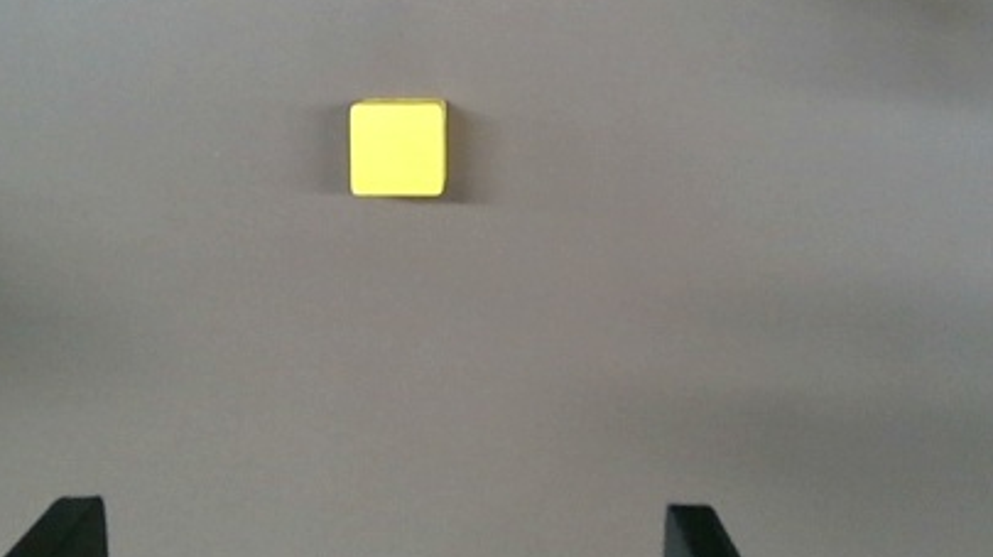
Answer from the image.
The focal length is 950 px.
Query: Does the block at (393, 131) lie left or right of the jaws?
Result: Left
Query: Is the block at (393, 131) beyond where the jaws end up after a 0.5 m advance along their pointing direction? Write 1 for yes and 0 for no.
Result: 0
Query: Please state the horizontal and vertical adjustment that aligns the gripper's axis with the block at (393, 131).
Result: 0.020 m left / 0.047 m up
